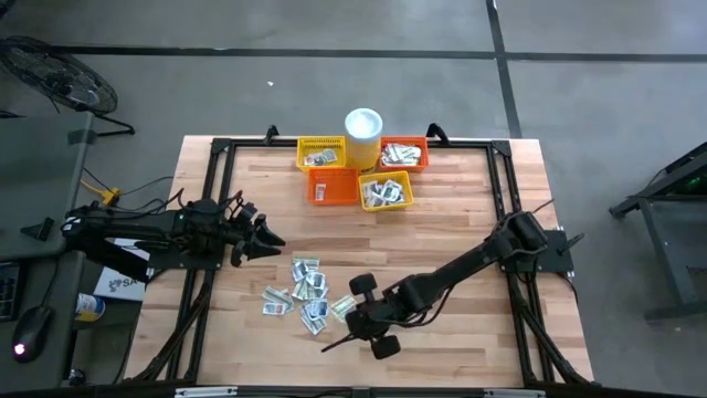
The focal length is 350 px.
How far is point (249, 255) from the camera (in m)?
0.826
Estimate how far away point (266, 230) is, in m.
0.893
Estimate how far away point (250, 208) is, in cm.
84.0
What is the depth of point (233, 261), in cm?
79.0
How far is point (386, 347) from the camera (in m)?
0.788
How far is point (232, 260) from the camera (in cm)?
78.9
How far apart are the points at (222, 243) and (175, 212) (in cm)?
13.3
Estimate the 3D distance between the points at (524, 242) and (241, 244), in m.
0.590
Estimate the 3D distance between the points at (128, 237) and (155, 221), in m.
0.119
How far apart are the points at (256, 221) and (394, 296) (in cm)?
41.8
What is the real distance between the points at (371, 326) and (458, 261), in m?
0.207
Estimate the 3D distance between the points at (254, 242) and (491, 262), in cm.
51.5
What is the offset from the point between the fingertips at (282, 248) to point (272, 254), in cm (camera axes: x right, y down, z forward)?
-1.9, 1.3, -2.3
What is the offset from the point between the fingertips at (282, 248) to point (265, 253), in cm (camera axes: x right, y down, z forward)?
-3.4, 0.9, -2.8
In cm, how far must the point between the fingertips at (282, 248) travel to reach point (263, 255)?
5.0
